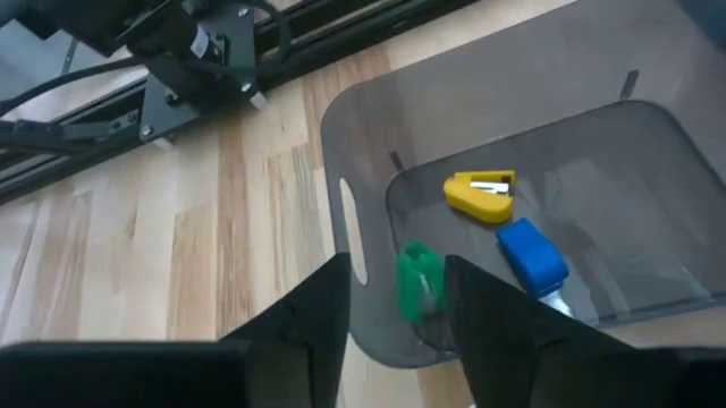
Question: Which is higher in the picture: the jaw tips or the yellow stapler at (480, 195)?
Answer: The yellow stapler at (480, 195)

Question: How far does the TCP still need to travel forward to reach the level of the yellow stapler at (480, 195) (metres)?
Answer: 0.099 m

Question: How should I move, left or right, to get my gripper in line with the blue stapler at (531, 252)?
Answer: Right

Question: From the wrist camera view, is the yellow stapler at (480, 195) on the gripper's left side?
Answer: No

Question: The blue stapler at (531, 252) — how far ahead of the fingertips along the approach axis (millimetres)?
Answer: 65 mm

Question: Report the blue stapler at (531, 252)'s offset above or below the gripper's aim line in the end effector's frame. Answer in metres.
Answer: 0.029 m down

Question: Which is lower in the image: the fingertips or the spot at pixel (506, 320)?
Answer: The spot at pixel (506, 320)

